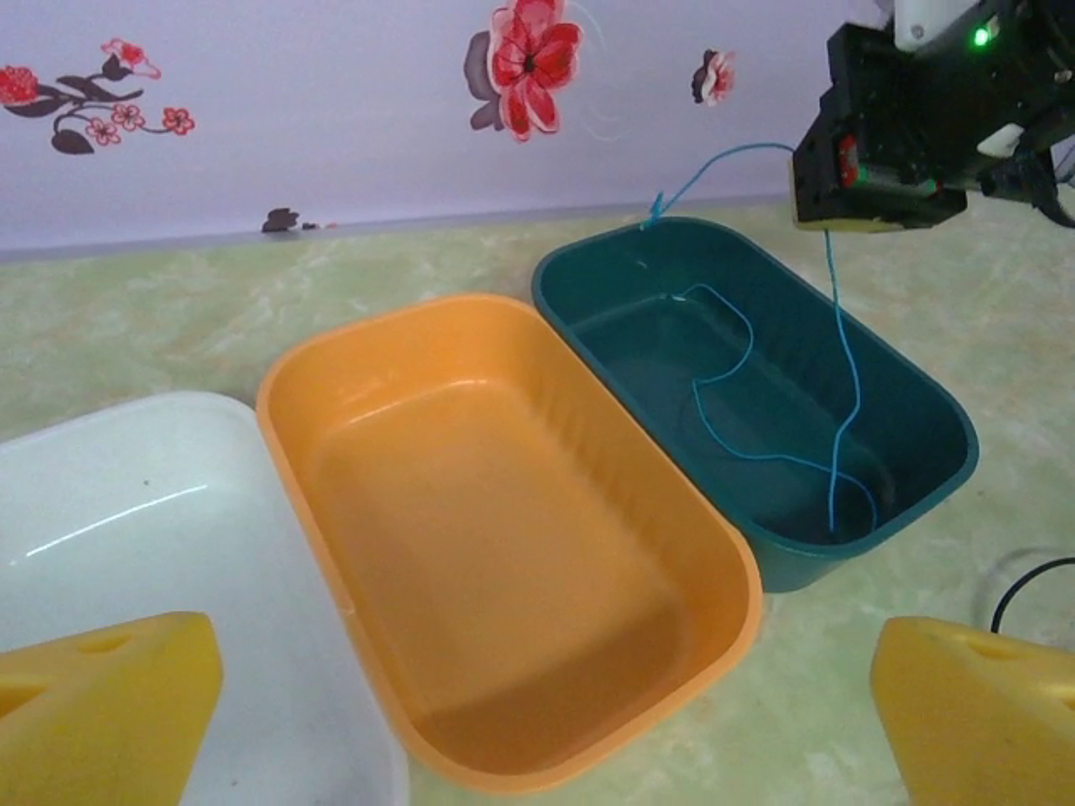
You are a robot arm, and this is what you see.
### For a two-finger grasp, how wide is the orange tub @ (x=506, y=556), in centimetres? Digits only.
16.1

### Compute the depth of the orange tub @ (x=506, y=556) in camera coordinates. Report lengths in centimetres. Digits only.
34.0

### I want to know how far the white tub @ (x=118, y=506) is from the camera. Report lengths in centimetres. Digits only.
33.5

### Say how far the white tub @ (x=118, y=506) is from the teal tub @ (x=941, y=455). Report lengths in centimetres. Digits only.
43.1

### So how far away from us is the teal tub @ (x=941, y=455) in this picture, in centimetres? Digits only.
34.9

